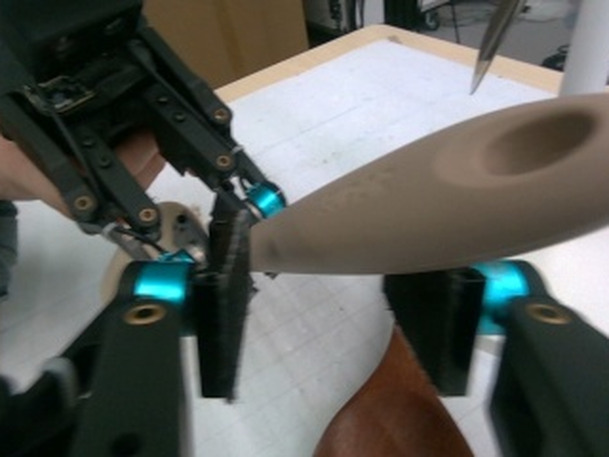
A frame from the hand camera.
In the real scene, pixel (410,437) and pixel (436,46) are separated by 51.0 centimetres, point to point.
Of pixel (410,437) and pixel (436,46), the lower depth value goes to pixel (410,437).
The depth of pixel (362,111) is 42.8 centimetres.
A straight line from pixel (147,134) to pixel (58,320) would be 18.1 centimetres long.
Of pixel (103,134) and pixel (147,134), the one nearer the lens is pixel (103,134).
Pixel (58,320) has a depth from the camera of 28.8 centimetres.
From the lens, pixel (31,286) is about 32.0 centimetres away.
